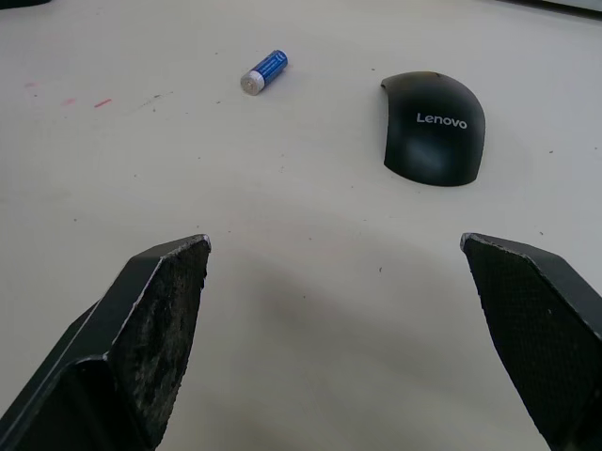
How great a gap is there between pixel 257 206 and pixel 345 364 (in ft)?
0.28

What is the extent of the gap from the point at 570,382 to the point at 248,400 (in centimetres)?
7.4

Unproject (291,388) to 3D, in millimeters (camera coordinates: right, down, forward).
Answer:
(-2, 49, 108)

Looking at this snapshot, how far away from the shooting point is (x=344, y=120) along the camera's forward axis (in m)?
0.23

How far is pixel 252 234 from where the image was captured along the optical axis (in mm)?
160

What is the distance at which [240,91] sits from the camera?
0.25m

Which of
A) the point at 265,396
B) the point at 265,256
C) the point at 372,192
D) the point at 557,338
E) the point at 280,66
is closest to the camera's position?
the point at 557,338

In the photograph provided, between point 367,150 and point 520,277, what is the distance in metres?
0.15

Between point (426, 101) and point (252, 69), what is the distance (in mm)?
116

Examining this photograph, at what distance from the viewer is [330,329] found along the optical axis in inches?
5.00

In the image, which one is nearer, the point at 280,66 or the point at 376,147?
the point at 376,147

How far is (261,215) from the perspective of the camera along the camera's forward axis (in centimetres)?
16.9

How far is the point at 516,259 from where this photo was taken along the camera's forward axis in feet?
0.25

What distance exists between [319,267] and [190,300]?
0.07 m

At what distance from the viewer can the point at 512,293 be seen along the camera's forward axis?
0.255 feet

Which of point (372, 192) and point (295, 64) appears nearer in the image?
point (372, 192)

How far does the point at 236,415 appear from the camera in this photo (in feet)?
0.31

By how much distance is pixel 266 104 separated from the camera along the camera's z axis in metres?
0.24

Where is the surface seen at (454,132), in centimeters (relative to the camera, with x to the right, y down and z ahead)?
(8.2, -4.6, 19.0)

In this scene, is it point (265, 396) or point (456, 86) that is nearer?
point (265, 396)

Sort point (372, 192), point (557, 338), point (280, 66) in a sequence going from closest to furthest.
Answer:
1. point (557, 338)
2. point (372, 192)
3. point (280, 66)

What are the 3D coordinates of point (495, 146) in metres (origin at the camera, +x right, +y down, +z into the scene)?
(0.120, -0.045, 0.220)

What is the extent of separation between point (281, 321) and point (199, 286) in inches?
1.72
